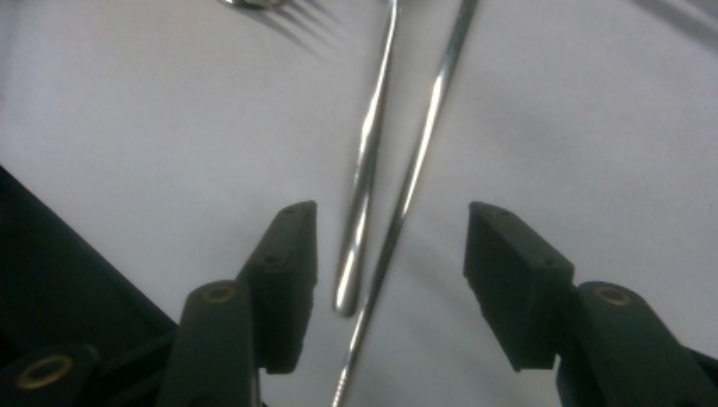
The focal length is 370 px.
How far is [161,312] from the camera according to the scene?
146 millimetres

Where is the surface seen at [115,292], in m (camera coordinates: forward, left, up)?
(0.148, 0.099, -0.036)

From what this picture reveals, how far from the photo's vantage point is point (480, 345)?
13.7 centimetres

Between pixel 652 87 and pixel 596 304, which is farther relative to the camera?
pixel 652 87

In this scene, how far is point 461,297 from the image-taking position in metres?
0.139

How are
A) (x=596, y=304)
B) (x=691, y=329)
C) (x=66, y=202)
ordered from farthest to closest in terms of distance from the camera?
(x=66, y=202)
(x=691, y=329)
(x=596, y=304)

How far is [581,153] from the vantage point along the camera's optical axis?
143 mm

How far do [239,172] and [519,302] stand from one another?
0.117 meters

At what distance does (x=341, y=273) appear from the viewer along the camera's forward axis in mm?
144

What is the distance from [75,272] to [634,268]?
0.220 m

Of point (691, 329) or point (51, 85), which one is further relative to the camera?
point (51, 85)

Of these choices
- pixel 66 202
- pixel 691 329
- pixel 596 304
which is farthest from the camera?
pixel 66 202

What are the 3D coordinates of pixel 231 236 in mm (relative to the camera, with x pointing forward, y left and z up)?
(149, 51, -13)

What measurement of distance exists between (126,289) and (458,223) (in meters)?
0.136

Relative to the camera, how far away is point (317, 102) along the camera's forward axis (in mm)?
153

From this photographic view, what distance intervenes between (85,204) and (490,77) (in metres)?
0.177

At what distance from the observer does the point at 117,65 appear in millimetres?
162

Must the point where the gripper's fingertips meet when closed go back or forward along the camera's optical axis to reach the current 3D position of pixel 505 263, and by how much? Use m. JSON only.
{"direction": "back", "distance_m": 0.033}

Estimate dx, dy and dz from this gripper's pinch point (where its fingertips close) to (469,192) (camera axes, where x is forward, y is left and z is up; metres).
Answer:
(0.032, -0.035, 0.011)

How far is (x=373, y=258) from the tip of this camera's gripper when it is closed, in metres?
0.035

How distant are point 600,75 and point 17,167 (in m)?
0.247

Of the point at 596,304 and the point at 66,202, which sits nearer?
the point at 596,304

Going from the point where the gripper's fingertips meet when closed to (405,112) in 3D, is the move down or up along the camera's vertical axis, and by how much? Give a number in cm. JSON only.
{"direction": "up", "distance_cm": 4.4}

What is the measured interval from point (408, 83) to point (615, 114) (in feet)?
0.268

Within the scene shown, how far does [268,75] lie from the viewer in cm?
15.6

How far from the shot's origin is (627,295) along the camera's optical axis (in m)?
0.065

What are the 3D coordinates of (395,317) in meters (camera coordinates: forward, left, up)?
(0.140, -0.014, -0.044)
